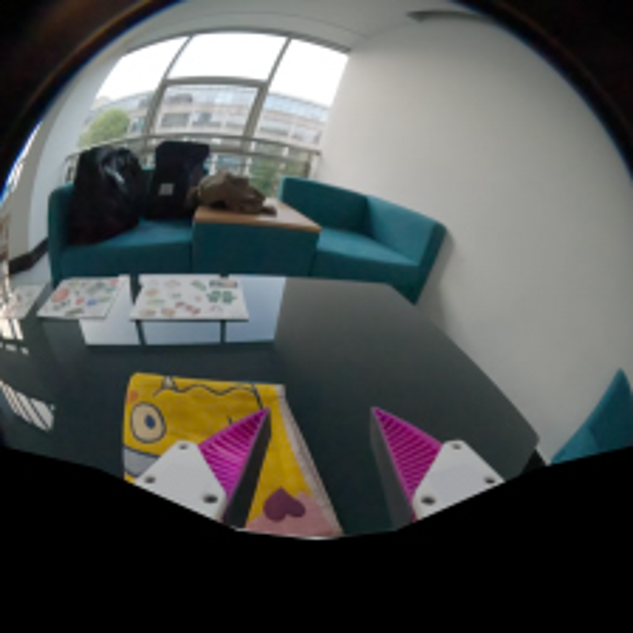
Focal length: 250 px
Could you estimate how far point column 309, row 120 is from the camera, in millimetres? 2229 mm
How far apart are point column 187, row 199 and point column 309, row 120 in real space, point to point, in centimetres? 231 cm
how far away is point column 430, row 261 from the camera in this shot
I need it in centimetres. 119 cm
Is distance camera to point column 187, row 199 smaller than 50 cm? Nope
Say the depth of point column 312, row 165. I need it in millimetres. 2490 mm
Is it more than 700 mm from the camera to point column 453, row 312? Yep
